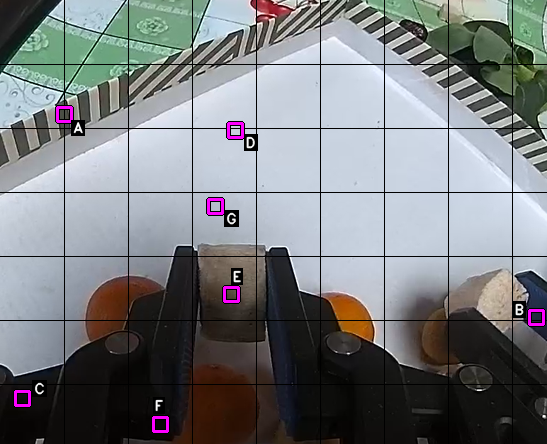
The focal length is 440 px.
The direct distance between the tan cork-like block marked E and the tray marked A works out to 103 mm.
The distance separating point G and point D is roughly 49 mm.
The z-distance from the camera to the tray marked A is 157 mm.
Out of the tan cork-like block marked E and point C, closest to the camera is point C.
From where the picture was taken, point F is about 71 mm away.
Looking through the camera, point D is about 219 mm away.
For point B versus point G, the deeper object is point G.
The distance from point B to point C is 168 mm.
